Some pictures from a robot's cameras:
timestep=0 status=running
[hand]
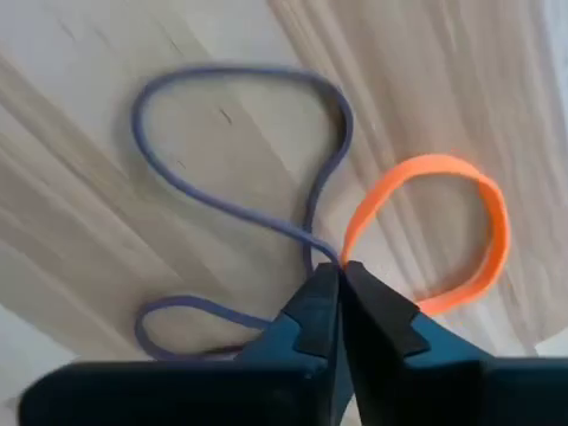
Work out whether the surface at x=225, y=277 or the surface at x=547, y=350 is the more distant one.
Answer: The surface at x=547, y=350.
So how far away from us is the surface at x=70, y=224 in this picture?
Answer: About 10.3 cm.
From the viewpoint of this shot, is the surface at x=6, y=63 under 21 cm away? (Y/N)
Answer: Y.
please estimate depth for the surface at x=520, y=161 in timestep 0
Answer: About 11.3 cm.
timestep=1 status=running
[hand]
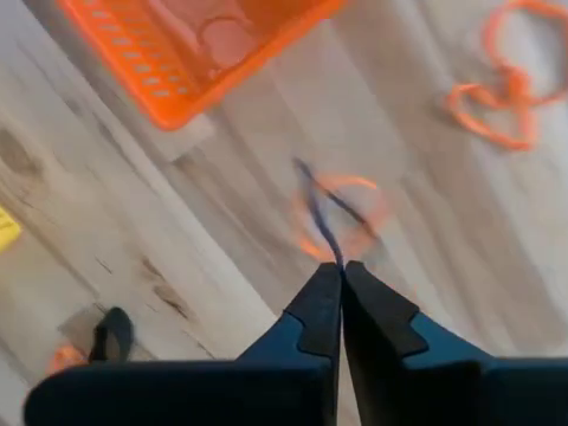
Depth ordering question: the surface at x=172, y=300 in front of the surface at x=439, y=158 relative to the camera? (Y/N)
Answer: N.
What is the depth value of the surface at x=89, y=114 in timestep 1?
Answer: About 23.2 cm.
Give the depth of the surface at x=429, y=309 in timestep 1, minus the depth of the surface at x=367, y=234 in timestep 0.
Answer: 14.1 cm.
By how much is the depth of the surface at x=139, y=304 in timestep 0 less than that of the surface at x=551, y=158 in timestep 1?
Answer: 10.8 cm.
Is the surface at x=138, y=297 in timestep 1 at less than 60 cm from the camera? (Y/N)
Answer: Y.
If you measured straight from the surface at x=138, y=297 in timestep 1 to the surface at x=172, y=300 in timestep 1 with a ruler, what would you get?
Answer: About 2.4 cm.
